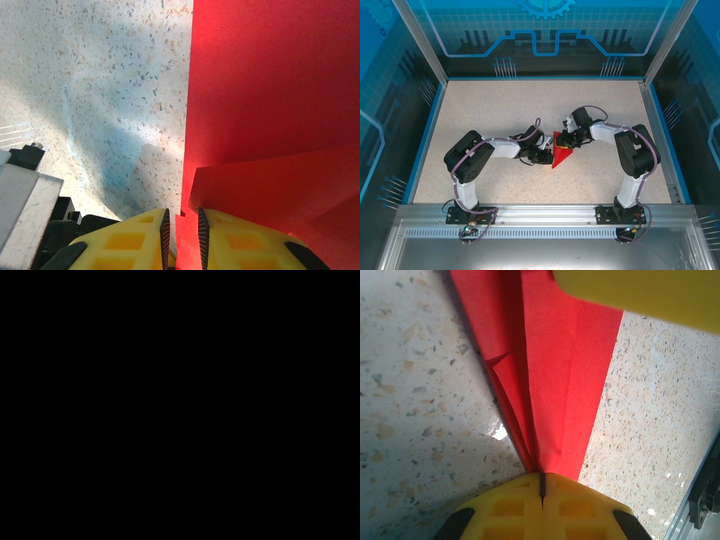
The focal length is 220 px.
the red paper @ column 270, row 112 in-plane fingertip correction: 2.8 cm to the right and 4.8 cm up.
